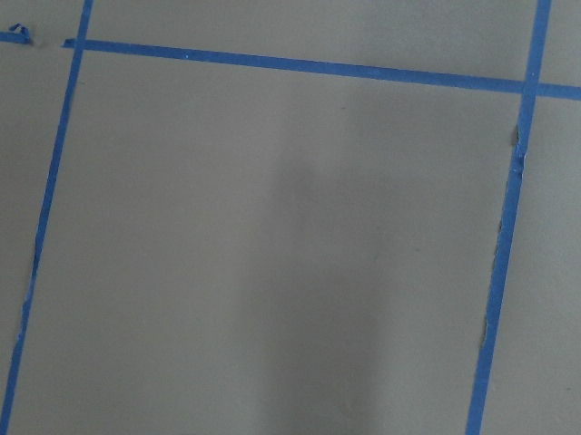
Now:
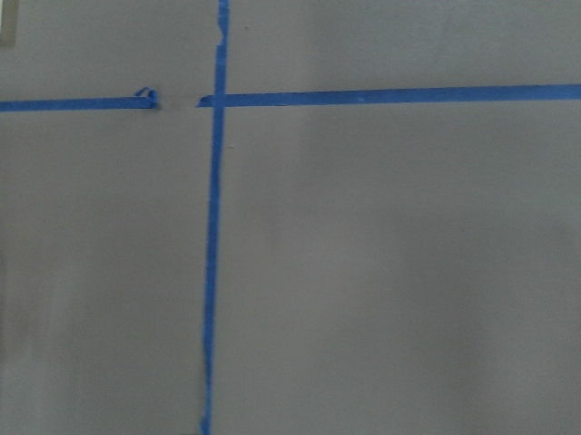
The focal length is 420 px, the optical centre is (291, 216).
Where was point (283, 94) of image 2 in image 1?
[129, 45]
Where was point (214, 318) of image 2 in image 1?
[48, 222]
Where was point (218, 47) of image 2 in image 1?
[86, 0]
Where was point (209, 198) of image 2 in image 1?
[59, 123]
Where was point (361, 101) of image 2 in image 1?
[187, 58]
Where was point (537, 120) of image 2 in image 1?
[311, 90]
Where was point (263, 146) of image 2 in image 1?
[108, 85]
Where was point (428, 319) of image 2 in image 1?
[210, 237]
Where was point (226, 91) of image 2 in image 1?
[86, 37]
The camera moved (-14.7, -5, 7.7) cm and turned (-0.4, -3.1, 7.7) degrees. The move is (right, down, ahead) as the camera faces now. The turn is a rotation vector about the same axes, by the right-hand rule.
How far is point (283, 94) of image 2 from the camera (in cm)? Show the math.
Same point in image 1: (129, 45)
Lens distortion: small
Without the rotation = (129, 45) rotated by (0.4, 3.1, -7.7) degrees = (133, 66)
Disparity in x = 133 − 283 = -150 px
Pixels from centre = 133 − 291 = -158 px
Depth = (focal length × move right − pixels from centre × move ahead) / disparity = (420 × (-14.7) − (-158) × 7.7) / (-150) = (-6174 − (-1216.6)) / (-150) = -4957.4 / (-150) = 33.0 cm
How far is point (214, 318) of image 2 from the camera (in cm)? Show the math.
Same point in image 1: (48, 222)
Lens distortion: small
Without the rotation = (48, 222) rotated by (0.4, 3.1, -7.7) degrees = (80, 249)
Disparity in x = 80 − 214 = -134 px
Pixels from centre = 80 − 291 = -211 px
Depth = (focal length × move right − pixels from centre × move ahead) / disparity = (420 × (-14.7) − (-211) × 7.7) / (-134) = (-6174 − (-1624.7)) / (-134) = -4549.3 / (-134) = 34.0 cm
